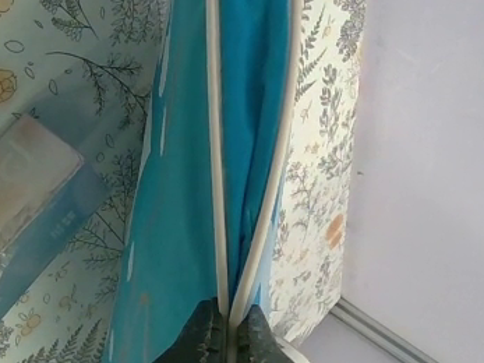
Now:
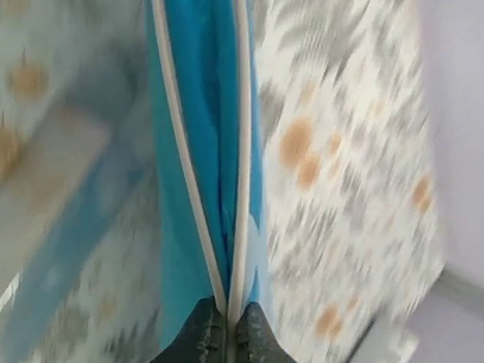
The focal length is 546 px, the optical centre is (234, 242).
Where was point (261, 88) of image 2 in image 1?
hidden
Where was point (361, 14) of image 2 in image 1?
[318, 59]
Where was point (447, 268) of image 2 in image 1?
[341, 300]
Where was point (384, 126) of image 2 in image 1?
[316, 165]
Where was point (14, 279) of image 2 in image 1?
out of view
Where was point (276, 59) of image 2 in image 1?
hidden
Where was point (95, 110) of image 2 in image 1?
[57, 125]
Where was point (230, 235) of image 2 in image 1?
moved
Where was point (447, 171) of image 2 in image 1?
[359, 211]
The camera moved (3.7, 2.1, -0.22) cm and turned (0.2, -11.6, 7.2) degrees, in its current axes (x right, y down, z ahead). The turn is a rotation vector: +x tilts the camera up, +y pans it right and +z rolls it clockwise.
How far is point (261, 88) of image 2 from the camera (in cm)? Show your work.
In image 1: hidden, so can't triangulate
Depth by eye ~ 39.3 cm
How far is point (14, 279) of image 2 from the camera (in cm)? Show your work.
In image 1: out of view, so can't triangulate
Depth by eye ~ 25.8 cm
